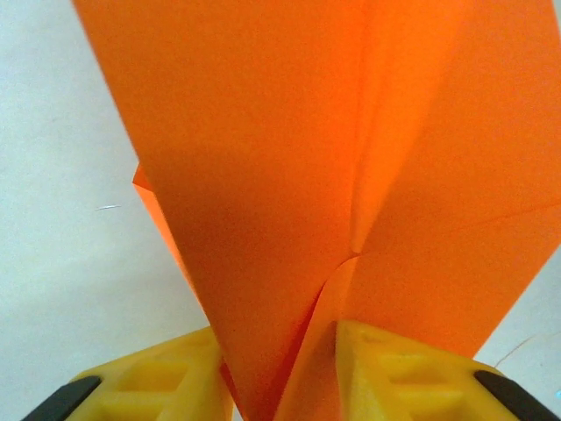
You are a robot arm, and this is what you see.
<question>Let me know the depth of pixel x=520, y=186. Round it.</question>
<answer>0.10 m</answer>
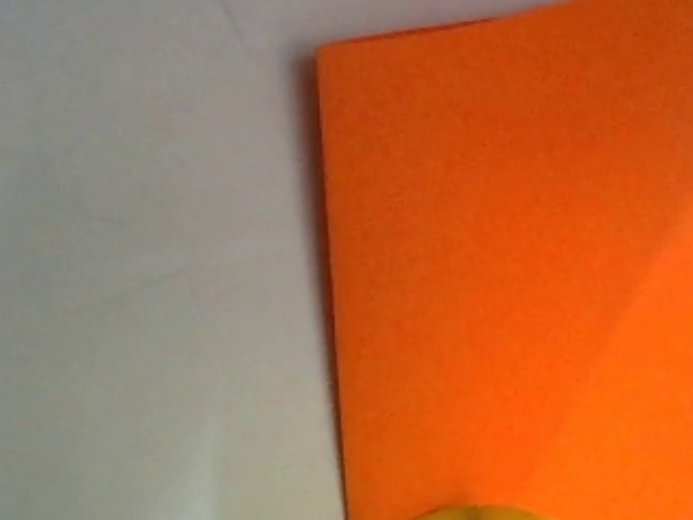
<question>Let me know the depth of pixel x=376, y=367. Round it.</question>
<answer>0.08 m</answer>
